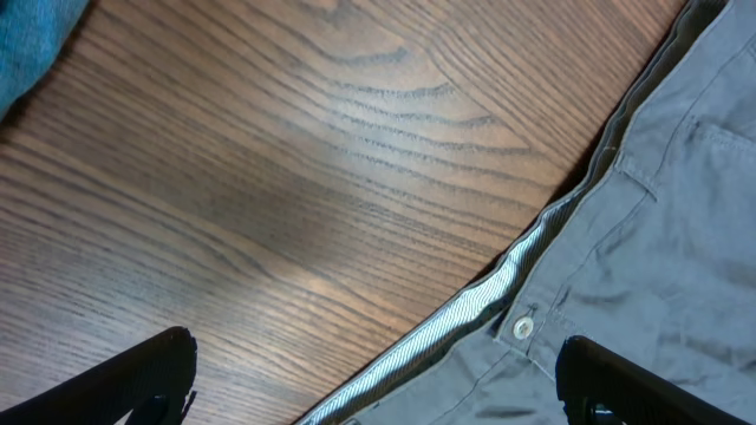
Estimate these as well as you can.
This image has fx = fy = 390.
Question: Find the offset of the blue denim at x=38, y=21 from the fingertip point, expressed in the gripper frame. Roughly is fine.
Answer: 0.12 metres left, 0.07 metres up and 0.07 metres forward from the fingertips.

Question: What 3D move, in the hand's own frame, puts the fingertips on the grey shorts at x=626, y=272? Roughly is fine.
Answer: The hand-frame displacement from the fingertips to the grey shorts at x=626, y=272 is 0.18 metres right, 0.08 metres down and 0.15 metres forward.

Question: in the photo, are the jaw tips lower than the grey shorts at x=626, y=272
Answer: Yes.

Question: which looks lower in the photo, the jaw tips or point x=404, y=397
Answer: Point x=404, y=397 is lower in the photo.

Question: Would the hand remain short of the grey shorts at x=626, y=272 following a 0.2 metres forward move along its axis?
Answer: no

